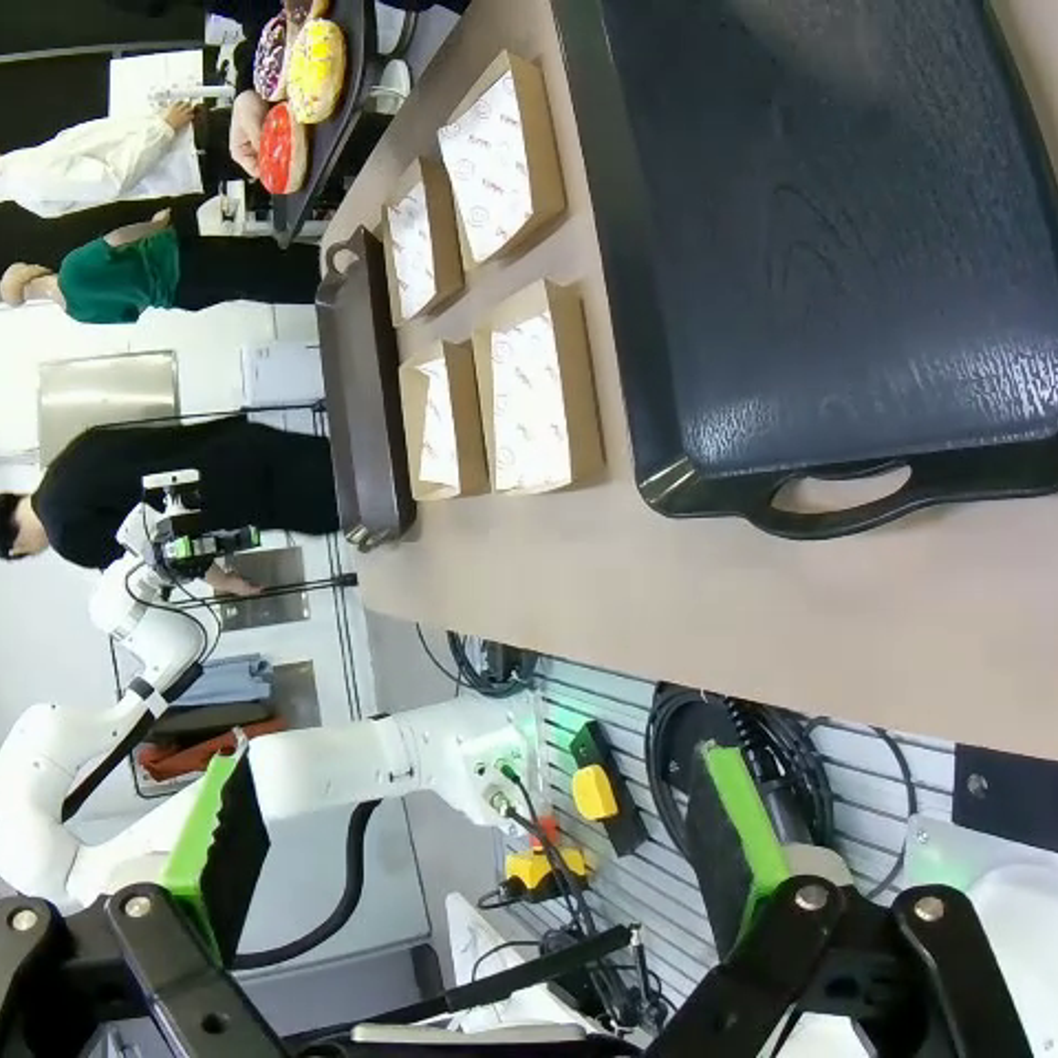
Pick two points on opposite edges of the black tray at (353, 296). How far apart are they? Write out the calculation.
Real size ≈ 39.8 cm
Opposite edges: (346, 240), (381, 542)
Size in pixels = √((381 - 346)² + (542 - 240)²) = 304 px
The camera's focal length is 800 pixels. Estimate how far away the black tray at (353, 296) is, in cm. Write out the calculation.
Depth = focal length × real size / size in pixels = 800 × 39.8 / 304 = 104.7 cm
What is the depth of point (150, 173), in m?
2.009
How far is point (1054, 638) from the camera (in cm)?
25.0
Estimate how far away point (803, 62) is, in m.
0.307
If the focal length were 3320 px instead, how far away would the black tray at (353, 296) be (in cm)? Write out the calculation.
Depth = focal length × real size / size in pixels = 3320 × 39.8 / 304 = 434.7 cm
